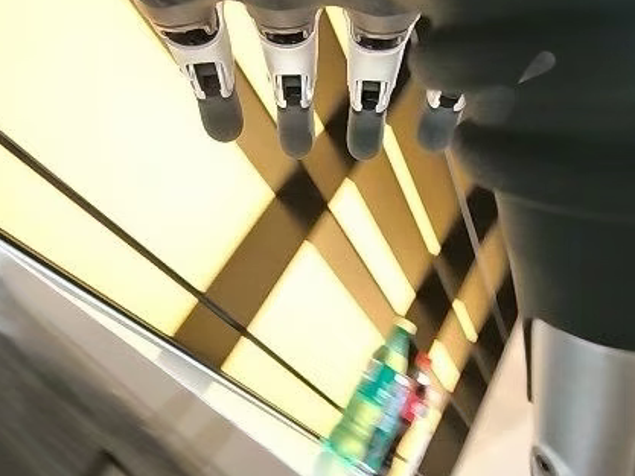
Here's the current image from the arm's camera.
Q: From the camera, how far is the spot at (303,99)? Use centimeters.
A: The depth is 16.6 centimeters.
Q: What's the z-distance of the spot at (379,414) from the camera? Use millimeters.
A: Depth: 854 millimeters.
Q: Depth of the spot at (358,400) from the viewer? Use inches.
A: It's 34.0 inches away.
